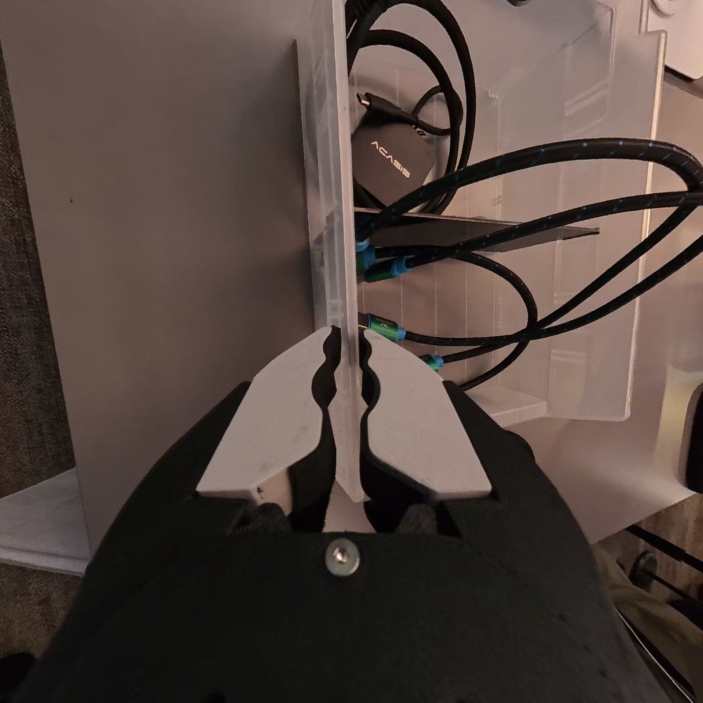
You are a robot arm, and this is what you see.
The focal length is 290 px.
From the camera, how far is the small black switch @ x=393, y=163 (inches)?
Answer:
8.7 in
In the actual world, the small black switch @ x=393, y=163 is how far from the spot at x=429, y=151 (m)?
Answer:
0.035 m
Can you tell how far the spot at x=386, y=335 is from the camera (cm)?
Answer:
20.9 cm
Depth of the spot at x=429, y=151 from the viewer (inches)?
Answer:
9.1 in
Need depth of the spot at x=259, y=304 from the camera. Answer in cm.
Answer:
20.4 cm
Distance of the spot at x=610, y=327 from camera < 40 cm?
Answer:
yep
